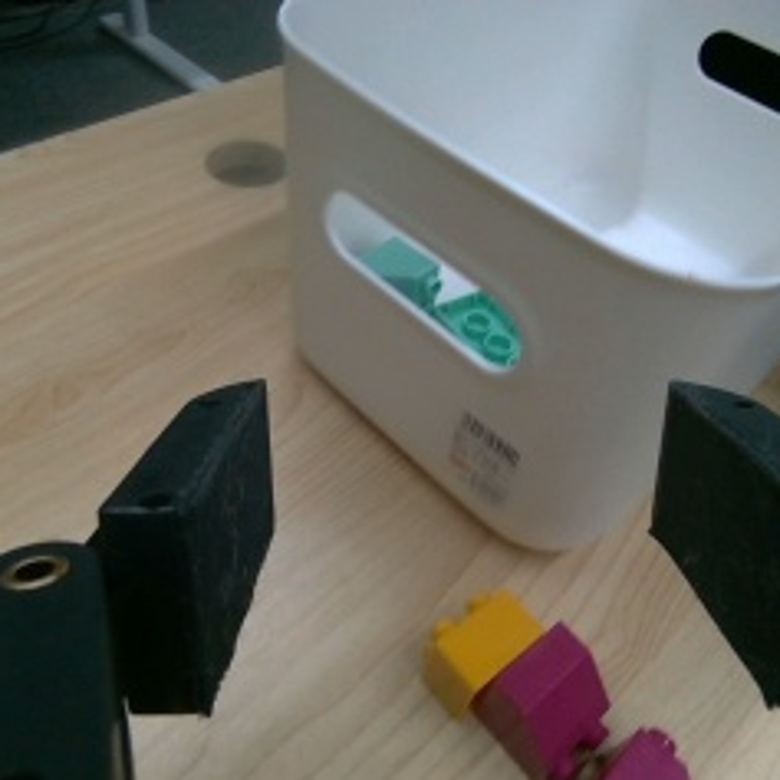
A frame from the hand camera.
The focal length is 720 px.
- the yellow brick width across: 2 cm
- the yellow brick length: 4 cm
